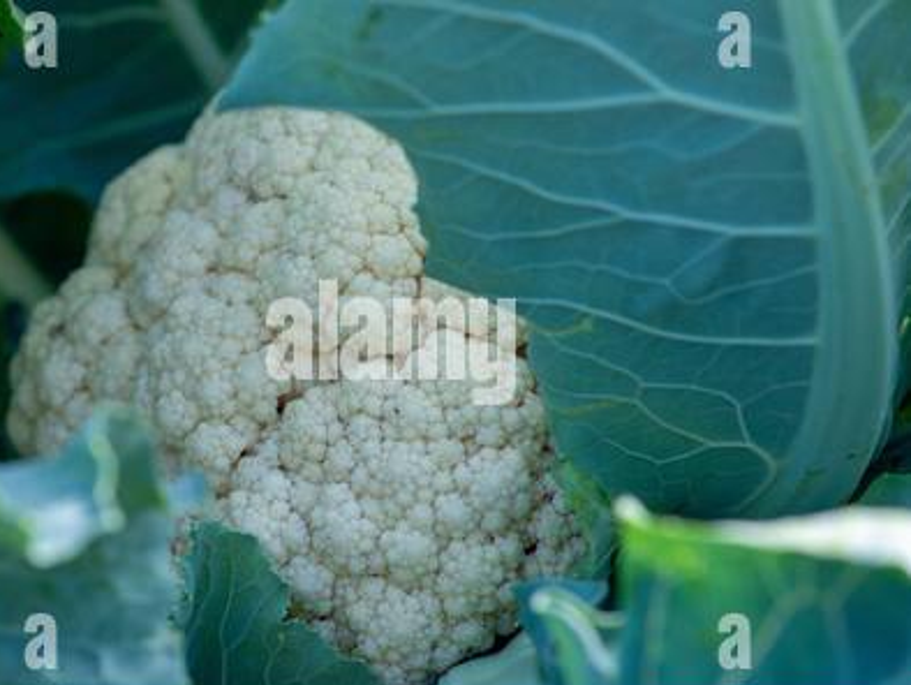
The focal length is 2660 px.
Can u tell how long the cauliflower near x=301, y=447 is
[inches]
~6.5in.
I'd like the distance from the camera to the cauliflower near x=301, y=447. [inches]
~29.0in.
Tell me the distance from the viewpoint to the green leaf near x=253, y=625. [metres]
~0.699m.
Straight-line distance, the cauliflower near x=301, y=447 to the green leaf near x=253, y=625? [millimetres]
~61mm.
